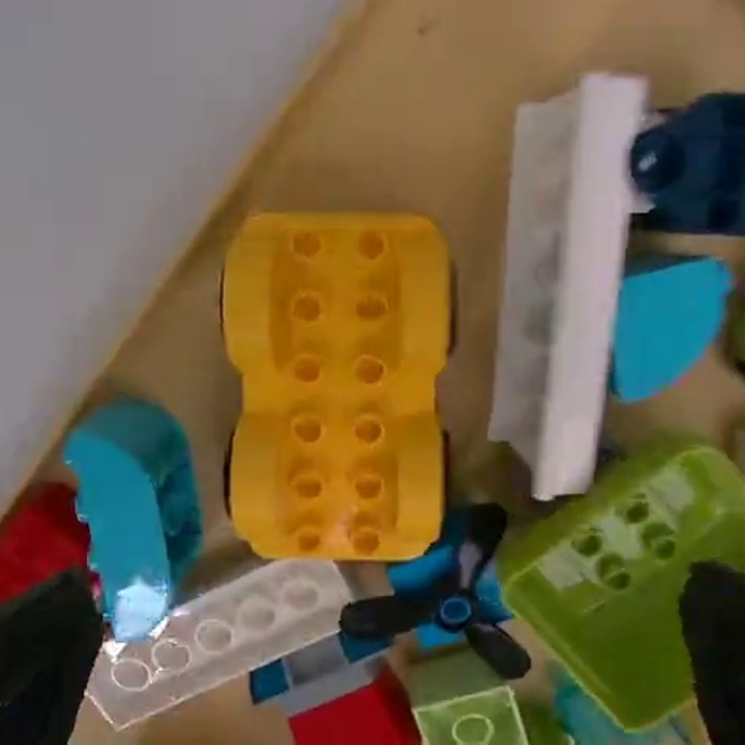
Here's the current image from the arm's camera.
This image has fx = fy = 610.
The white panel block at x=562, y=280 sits 3.3 inches from the gripper's fingertips.
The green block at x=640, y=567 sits 4.6 inches from the gripper's fingertips.
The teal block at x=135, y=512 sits 3.8 inches from the gripper's fingertips.
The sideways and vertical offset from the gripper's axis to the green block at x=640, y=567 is 3.0 inches right and 2.3 inches down.
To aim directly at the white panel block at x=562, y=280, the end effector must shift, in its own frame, up.
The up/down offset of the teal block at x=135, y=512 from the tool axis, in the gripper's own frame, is 1.3 inches down.
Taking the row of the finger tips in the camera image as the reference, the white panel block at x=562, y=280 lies above it.
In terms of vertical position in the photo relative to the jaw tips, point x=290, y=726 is further down.
